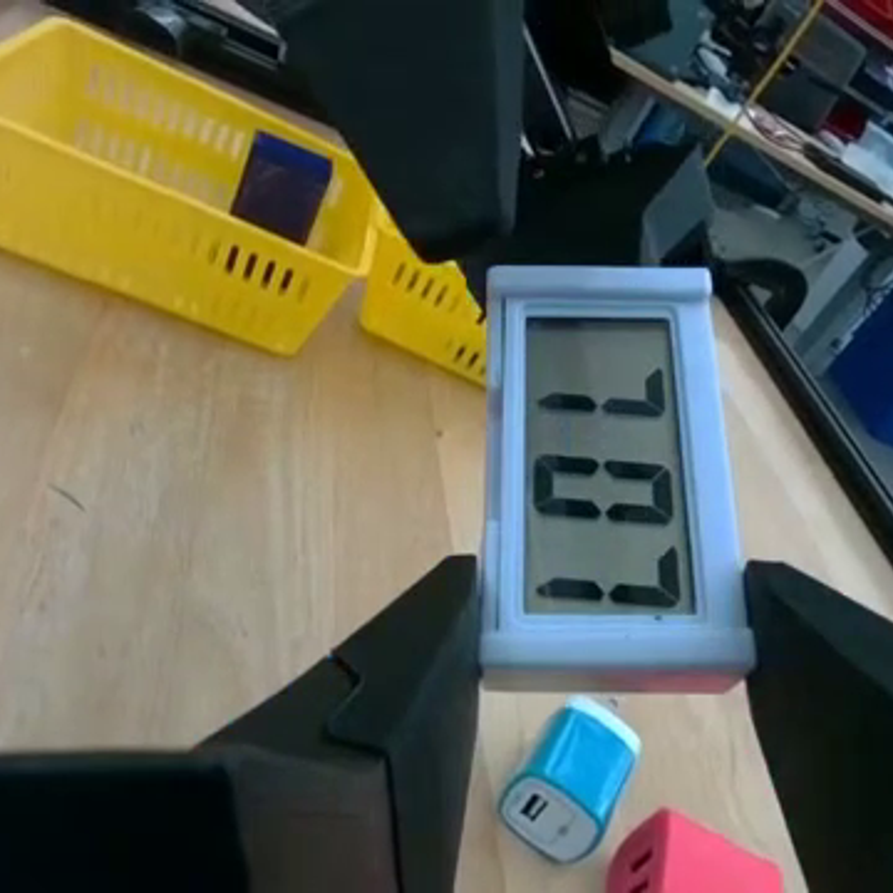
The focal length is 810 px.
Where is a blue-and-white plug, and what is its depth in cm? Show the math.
Location: (566, 785)
Endpoints: (533, 845), (616, 716)
Apparent size = √((616 - 533)² + (845 - 716)²) = 153 px
True size ≈ 4.3 cm
Distance = focal length × true size / apparent size = 810 × 4.3 / 153 = 22.8 cm
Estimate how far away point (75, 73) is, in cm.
34.7
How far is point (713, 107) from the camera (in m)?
2.041
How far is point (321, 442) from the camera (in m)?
0.313
